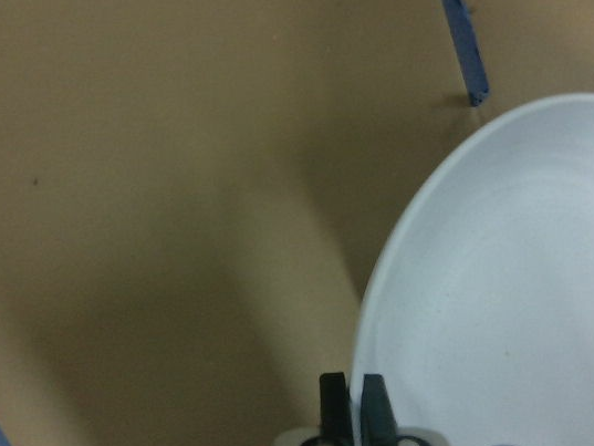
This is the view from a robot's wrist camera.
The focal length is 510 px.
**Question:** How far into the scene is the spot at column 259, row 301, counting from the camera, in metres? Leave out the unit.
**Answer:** 0.222

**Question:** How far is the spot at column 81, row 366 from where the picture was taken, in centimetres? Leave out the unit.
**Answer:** 21.7

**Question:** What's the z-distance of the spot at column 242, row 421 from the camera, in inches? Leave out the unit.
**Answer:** 9.1

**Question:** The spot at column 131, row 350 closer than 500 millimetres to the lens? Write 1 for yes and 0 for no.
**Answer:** 1

